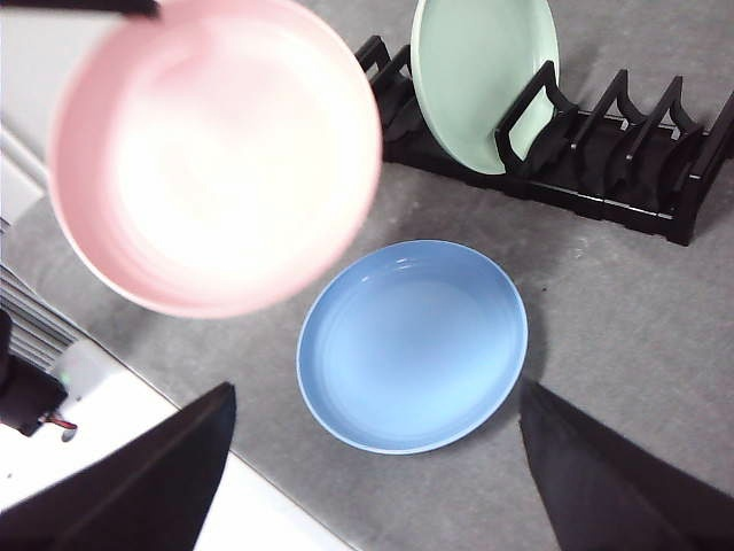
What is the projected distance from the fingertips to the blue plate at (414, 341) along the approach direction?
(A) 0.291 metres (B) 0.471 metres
(A) 0.291 metres

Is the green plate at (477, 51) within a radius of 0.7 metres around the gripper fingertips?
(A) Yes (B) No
(A) Yes

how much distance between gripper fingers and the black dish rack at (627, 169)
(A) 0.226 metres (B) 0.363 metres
(B) 0.363 metres

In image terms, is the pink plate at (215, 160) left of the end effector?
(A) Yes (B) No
(A) Yes

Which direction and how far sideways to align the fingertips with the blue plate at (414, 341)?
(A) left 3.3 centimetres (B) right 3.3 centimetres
(B) right 3.3 centimetres

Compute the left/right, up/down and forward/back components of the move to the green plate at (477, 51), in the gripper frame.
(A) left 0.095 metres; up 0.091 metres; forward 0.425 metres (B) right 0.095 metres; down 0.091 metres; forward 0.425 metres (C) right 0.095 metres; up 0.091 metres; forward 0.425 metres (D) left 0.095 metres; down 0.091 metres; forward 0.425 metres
(C) right 0.095 metres; up 0.091 metres; forward 0.425 metres

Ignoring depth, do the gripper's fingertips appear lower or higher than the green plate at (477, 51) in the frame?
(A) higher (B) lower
(B) lower

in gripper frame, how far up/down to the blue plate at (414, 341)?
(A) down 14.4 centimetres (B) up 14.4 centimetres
(A) down 14.4 centimetres

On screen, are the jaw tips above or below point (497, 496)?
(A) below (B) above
(B) above

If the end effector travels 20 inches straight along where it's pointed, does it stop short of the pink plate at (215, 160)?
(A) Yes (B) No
(B) No

